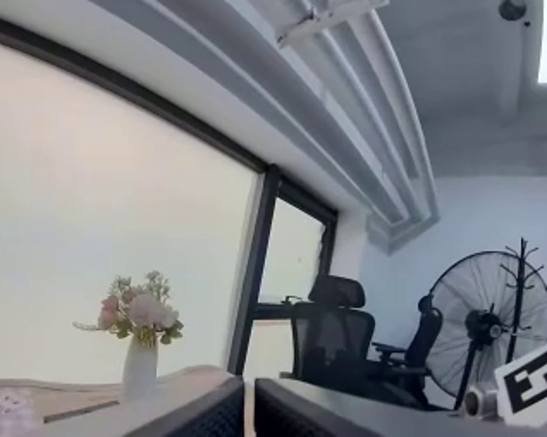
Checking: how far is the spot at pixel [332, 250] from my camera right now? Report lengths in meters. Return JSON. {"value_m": 2.23}
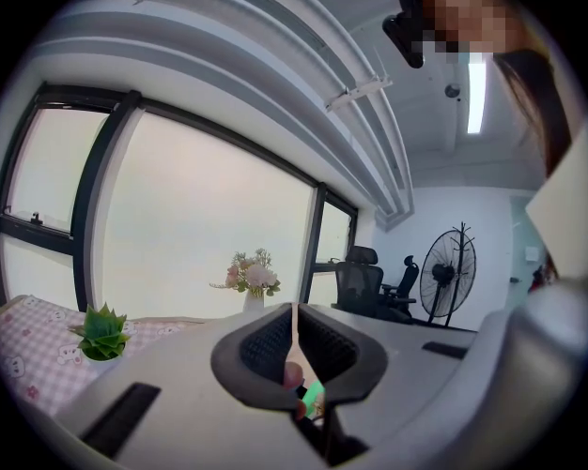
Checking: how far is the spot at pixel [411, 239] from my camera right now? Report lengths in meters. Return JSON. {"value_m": 2.16}
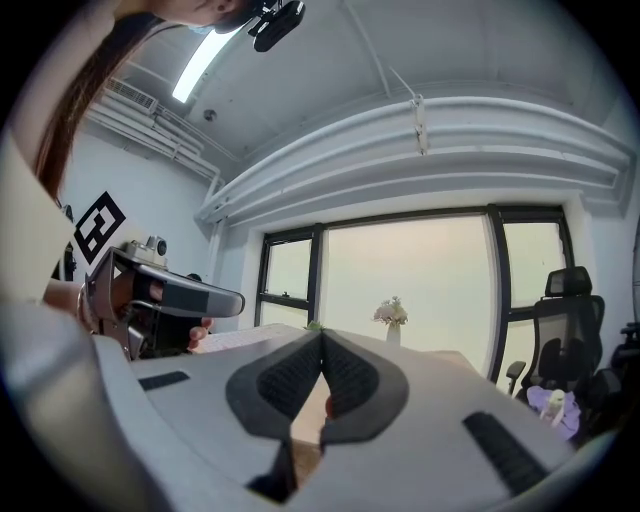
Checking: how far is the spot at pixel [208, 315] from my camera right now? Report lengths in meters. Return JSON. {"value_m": 0.11}
